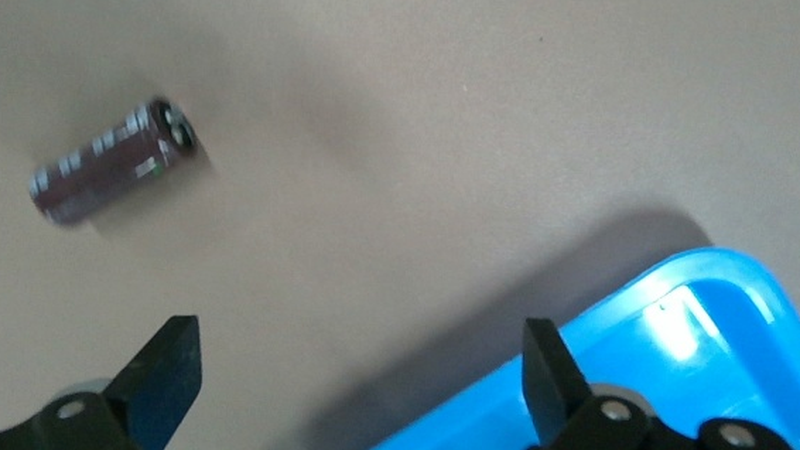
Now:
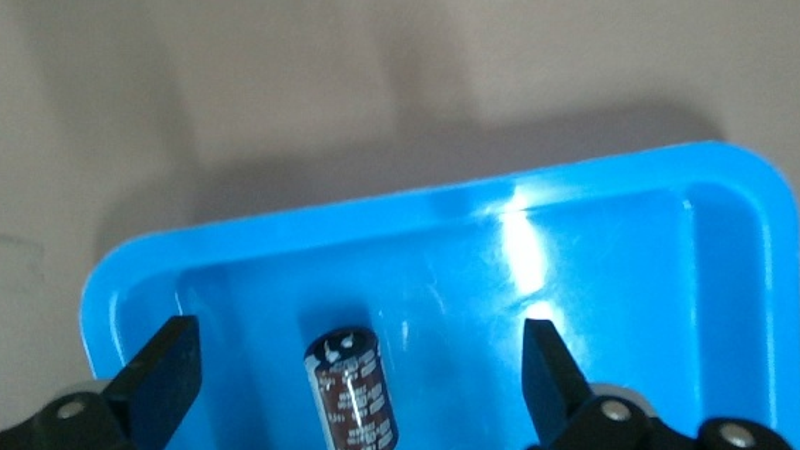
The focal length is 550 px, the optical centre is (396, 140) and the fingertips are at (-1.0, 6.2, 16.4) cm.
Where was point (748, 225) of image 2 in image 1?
[753, 308]
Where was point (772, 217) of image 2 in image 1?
[767, 301]
